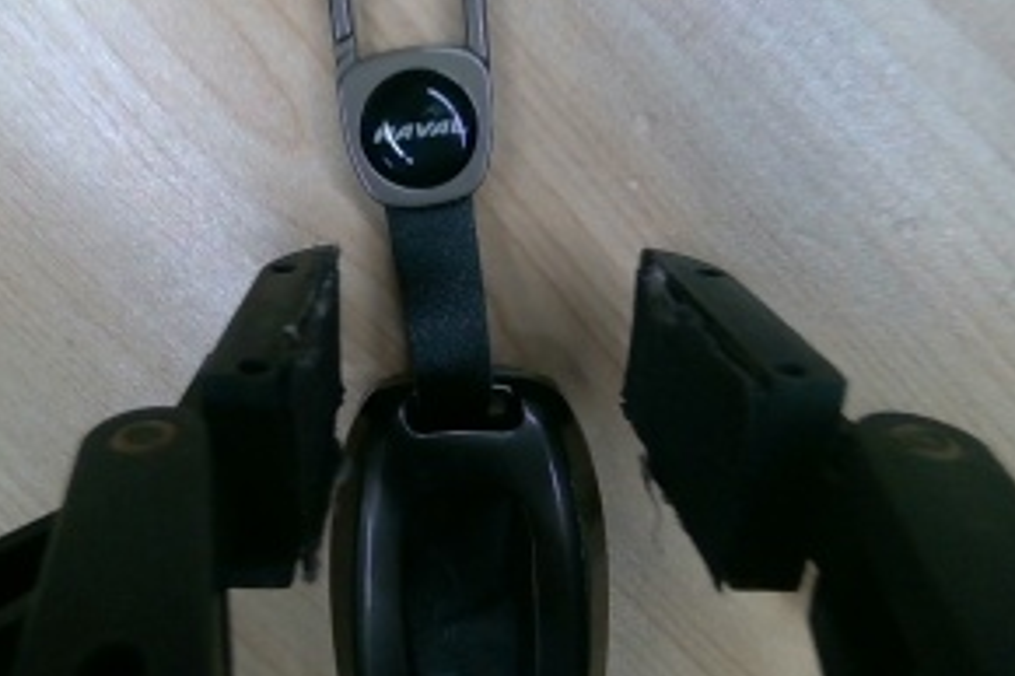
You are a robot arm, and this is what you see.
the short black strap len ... 0.026m
